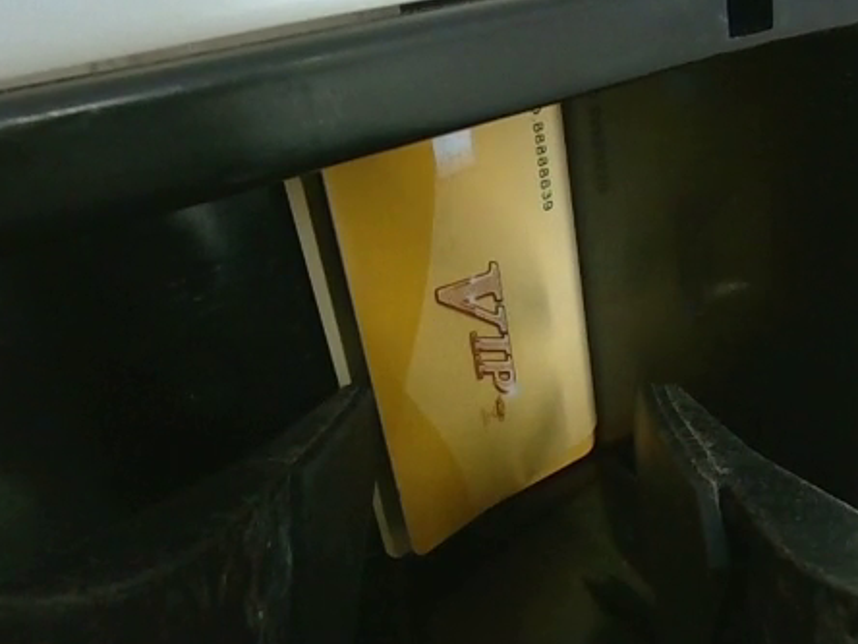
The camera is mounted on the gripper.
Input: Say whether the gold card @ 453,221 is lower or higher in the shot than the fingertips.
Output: The gold card @ 453,221 is higher in the shot.
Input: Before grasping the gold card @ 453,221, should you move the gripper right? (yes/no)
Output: No.
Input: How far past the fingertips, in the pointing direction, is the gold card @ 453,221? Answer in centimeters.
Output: 2.8 centimeters in the pointing direction.
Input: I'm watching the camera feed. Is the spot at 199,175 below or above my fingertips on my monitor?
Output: In the frame, the spot at 199,175 is above the fingertips.
